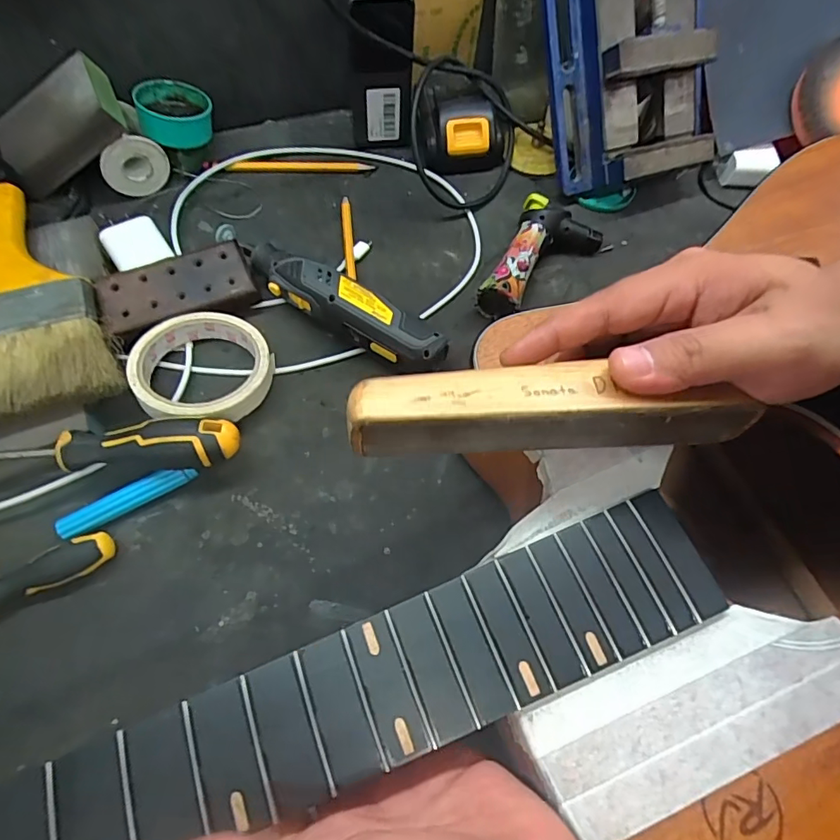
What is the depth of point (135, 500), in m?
0.331
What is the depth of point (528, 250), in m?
0.406
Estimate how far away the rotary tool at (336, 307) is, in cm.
39.5
